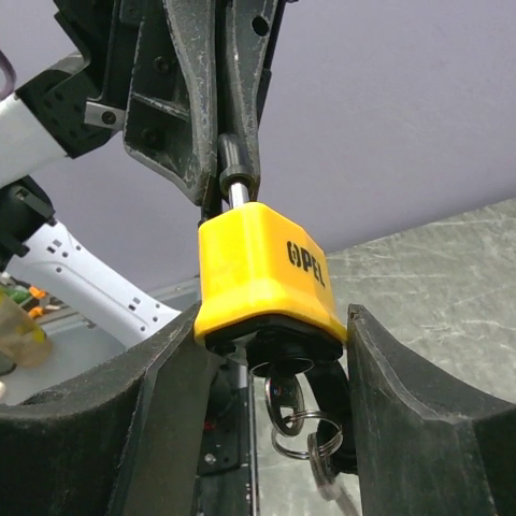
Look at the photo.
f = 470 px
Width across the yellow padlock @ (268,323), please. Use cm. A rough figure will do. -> 4 centimeters.
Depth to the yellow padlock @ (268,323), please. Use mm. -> 115 millimeters.
